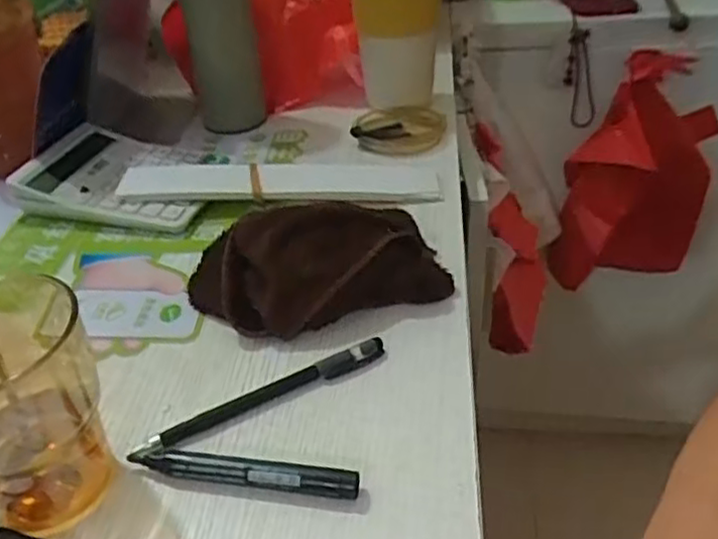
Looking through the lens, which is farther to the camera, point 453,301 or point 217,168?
point 217,168

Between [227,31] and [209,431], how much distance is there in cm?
40.1

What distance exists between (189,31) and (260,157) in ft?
0.495

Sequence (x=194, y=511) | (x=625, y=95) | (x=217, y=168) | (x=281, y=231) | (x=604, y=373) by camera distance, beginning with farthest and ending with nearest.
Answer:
(x=604, y=373) → (x=625, y=95) → (x=217, y=168) → (x=281, y=231) → (x=194, y=511)

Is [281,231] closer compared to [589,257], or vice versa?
[281,231]

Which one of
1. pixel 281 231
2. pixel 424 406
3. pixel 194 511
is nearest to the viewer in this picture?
pixel 194 511

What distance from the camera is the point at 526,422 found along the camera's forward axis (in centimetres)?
139.2

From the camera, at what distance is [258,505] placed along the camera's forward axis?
34.4 centimetres

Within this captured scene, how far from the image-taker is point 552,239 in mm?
1062

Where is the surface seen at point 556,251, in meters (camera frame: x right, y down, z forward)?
(0.294, -0.026, 1.078)

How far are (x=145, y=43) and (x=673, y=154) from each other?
0.724 m

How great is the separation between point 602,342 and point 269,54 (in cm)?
76.0

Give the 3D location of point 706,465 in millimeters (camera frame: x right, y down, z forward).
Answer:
(136, 77, 285)

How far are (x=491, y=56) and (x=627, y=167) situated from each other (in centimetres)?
24.0

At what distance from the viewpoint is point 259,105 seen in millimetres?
699

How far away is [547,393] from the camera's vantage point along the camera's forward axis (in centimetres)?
132.0

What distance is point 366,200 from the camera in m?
0.573

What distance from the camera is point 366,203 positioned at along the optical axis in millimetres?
574

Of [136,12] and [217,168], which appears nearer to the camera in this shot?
[217,168]

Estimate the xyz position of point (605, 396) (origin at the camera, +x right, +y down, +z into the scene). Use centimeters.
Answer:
(44.8, 23.0, 131.6)

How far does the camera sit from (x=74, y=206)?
21.73 inches

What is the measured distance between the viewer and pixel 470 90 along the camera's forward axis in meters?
0.853

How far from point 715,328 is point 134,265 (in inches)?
40.44
